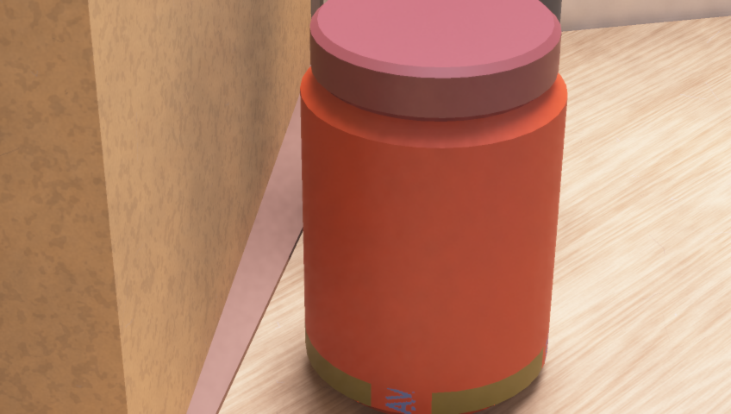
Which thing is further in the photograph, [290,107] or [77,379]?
[290,107]

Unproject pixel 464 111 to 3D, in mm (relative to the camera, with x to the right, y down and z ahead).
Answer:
(25, -24, 368)

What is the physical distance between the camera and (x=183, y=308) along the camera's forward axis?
40.6 centimetres

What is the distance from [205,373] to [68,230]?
0.118 meters

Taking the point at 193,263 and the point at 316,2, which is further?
the point at 316,2

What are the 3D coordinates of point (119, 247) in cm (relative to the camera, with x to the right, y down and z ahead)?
(-5.6, 0.9, 33.5)

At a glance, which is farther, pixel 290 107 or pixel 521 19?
pixel 290 107

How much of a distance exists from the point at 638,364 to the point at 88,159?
0.650ft

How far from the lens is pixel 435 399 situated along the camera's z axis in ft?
1.342

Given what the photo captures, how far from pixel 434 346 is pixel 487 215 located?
0.042 metres

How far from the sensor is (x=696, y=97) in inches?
23.80

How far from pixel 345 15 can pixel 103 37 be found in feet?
0.316

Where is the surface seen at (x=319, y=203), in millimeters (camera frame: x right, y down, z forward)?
(-12, -1, 397)

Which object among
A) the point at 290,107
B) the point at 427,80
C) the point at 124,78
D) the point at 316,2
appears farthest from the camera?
the point at 316,2

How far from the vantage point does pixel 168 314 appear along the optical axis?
0.389m

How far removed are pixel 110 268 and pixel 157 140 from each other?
0.046 meters

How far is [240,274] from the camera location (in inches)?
19.00

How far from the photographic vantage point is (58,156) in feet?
1.046

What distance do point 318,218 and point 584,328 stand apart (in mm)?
106

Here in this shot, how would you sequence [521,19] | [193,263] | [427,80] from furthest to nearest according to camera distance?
[193,263] → [521,19] → [427,80]

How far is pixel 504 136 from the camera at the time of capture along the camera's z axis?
37.4cm

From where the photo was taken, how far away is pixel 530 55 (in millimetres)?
372

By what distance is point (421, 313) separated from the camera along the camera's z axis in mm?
395
